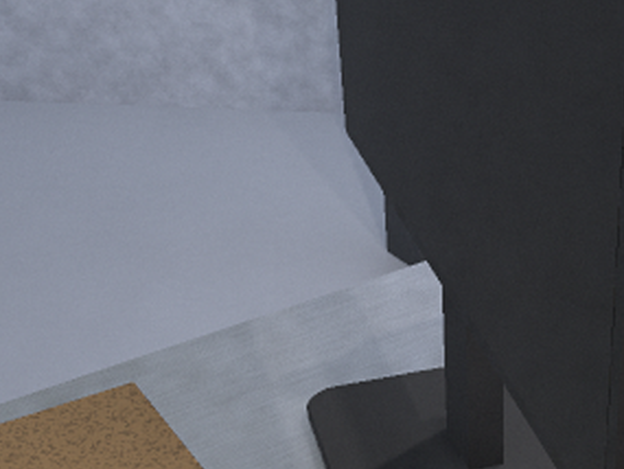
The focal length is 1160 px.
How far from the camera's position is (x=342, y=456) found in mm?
810

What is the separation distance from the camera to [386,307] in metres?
1.017

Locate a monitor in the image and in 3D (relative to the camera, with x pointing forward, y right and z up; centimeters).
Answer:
(500,161), at (57.6, 9.3, 3.7)

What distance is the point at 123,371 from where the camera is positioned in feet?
3.143

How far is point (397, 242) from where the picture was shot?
2.689m

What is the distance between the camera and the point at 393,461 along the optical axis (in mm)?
799
